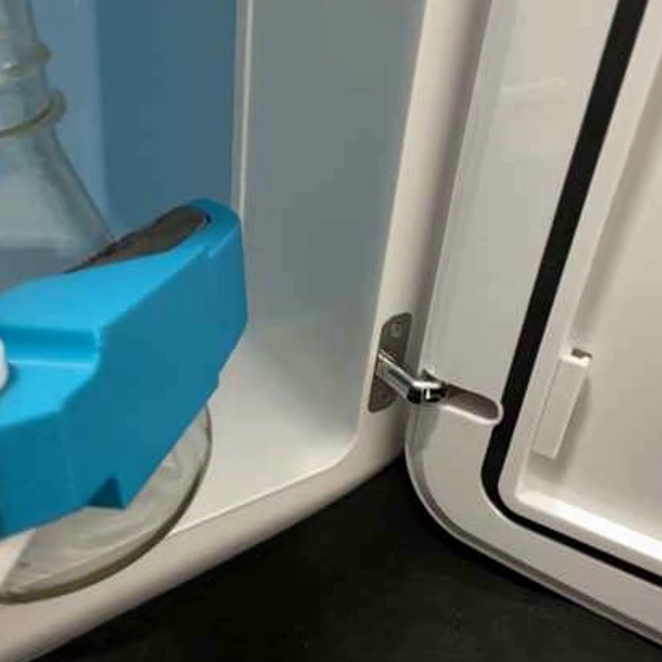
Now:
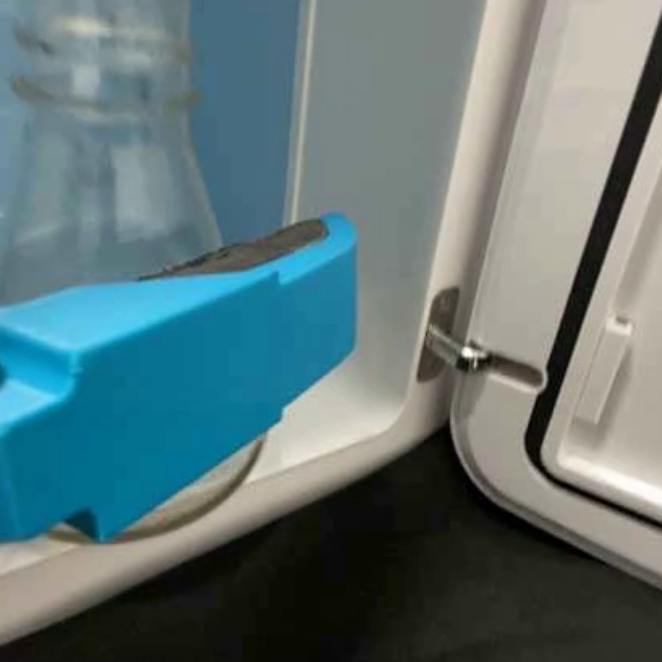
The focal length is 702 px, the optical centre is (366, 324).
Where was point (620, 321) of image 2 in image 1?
[577, 352]
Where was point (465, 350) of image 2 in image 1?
[417, 381]
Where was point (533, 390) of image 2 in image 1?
[488, 422]
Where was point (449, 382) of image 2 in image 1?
[401, 413]
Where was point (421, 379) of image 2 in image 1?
[373, 409]
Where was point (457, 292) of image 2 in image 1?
[408, 317]
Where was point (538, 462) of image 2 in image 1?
[496, 497]
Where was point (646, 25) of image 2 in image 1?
[596, 28]
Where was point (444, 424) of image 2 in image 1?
[398, 456]
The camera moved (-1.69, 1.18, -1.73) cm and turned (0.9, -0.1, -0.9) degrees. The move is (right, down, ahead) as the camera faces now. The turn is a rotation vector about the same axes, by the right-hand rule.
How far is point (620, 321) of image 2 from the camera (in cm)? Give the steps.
In image 1: (577, 352)
Lens distortion: small
Without the rotation = (577, 352) rotated by (-0.9, 0.1, 0.9) degrees = (578, 366)
Disparity in y = 366 - 321 = 45 px
Pixels from centre = 366 - 324 = 42 px
Depth = (focal length * move down - pixels from centre * move ahead) / disparity = (702 * 1.18 - 42 * (-1.73)) / 45 = (828.36 - (-72.66)) / 45 = 901.02 / 45 = 20.0 cm
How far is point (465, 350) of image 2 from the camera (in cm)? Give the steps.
In image 1: (417, 381)
Lens distortion: small
Without the rotation = (417, 381) rotated by (-0.9, 0.1, 0.9) degrees = (417, 393)
Disparity in x = 417 - 465 = -48 px
Pixels from centre = 417 - 366 = 51 px
Depth = (focal length * move right - pixels from centre * move ahead) / disparity = (702 * (-1.69) - 51 * (-1.73)) / (-48) = (-1186.38 - (-88.23)) / (-48) = -1098.15 / (-48) = 22.9 cm
